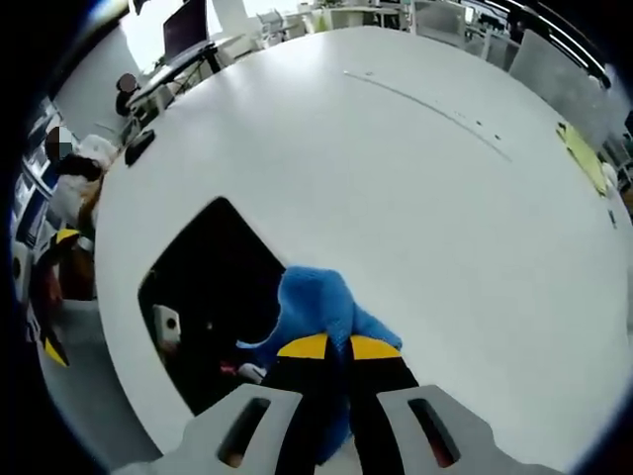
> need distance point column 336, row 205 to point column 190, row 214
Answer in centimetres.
Approximately 15.9 cm.
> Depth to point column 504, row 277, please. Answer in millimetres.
It's about 131 mm away.
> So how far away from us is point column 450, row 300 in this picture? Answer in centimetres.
Its depth is about 13.3 cm.
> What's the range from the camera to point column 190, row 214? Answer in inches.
I'd estimate 7.5 in.
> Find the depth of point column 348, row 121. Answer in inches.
It's about 8.5 in away.
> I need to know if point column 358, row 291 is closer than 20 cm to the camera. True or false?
True
